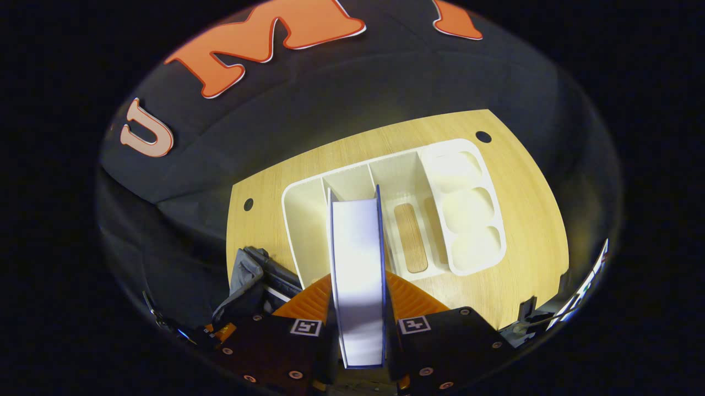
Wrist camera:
Query: Give the 3D distance separating the surface at (330, 76) and the surface at (300, 99).
1. 0.9 inches
2. 1.9 inches
3. 3.8 inches
4. 7.7 inches
Result: 3.
Query: Which of the surface at (465, 241) and the surface at (330, 76) is the camera farther from?
1. the surface at (465, 241)
2. the surface at (330, 76)
Result: 2.
Query: From the camera, how far is the surface at (308, 137)?
1. 31.6 inches
2. 19.4 inches
3. 51.5 inches
Result: 2.
Query: How far is the surface at (321, 98) from where the picture was taken?
1. 42.4 inches
2. 23.9 inches
3. 13.5 inches
Result: 3.
Query: Depth estimate for the surface at (323, 104), please.
1. 28.9 inches
2. 14.3 inches
Result: 2.
